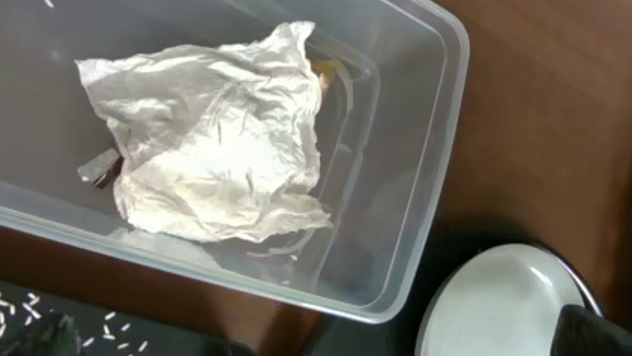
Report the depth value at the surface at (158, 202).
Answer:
10.9 in.
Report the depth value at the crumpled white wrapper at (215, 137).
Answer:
11.2 in.
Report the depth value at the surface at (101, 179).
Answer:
11.6 in.
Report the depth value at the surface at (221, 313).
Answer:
13.2 in.
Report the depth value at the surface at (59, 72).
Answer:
11.7 in.
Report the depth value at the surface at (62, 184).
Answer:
11.7 in.
